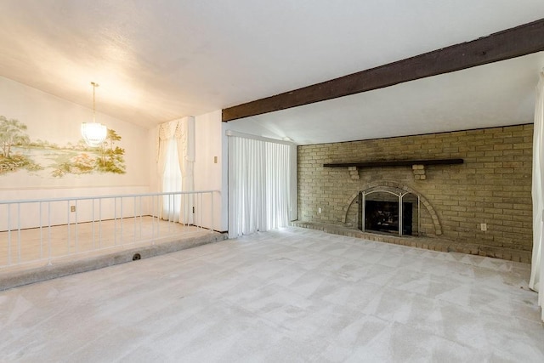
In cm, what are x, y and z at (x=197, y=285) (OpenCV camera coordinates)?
(-82, 115, 286)

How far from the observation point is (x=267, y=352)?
5.85ft

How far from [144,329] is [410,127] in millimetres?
4766

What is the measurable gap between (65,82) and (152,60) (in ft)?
8.05

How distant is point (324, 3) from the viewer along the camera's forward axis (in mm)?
2168

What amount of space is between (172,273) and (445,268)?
3.53 meters

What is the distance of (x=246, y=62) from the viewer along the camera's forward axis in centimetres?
318

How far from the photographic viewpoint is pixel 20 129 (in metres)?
4.97

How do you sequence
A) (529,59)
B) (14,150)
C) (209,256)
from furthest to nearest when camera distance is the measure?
(14,150) → (209,256) → (529,59)

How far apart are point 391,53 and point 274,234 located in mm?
3779

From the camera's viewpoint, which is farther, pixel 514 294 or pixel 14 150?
pixel 14 150

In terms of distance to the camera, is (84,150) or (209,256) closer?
(209,256)

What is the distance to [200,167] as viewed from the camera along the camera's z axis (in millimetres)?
5281

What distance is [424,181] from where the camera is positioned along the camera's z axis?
4.73 meters

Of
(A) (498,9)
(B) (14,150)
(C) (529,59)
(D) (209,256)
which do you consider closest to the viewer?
(A) (498,9)

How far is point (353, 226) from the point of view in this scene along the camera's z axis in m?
5.59

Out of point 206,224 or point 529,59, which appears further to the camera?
point 206,224

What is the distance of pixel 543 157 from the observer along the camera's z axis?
7.68 ft

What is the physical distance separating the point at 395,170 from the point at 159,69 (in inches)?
174

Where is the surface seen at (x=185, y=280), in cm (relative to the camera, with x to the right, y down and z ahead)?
(-100, 115, 301)

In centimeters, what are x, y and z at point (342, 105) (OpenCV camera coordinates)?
(113, -122, 418)

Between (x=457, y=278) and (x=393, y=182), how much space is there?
7.48 ft

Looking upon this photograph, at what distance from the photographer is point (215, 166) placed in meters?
4.97
